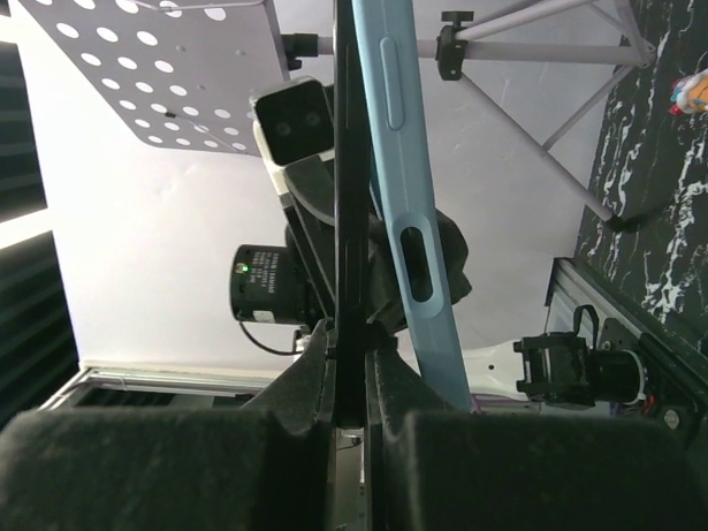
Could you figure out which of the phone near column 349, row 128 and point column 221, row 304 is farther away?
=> point column 221, row 304
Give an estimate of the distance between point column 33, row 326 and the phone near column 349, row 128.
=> 300.0 cm
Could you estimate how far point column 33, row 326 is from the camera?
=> 249.5 cm
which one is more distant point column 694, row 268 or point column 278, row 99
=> point column 694, row 268
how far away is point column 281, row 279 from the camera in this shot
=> 30.3 cm
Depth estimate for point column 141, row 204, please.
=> 81.9 cm
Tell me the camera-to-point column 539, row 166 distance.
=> 74.6 cm
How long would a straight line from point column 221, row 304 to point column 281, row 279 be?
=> 62.1 cm
